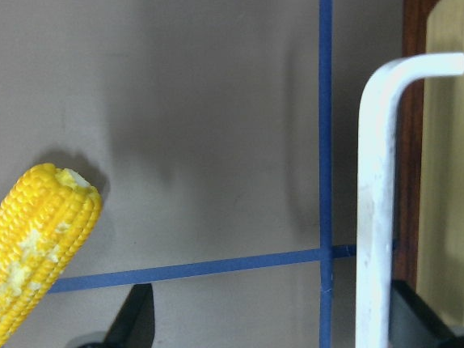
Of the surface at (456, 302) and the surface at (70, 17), the surface at (456, 302) is higher.
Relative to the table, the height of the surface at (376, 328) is 148 mm.
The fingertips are 117 mm off the table.
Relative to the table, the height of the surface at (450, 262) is 134 mm.
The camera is 261 mm above the table.
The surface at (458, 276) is 139 mm above the table.
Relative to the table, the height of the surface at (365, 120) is 136 mm.
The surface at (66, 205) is 43 mm above the table.
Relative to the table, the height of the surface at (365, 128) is 137 mm.
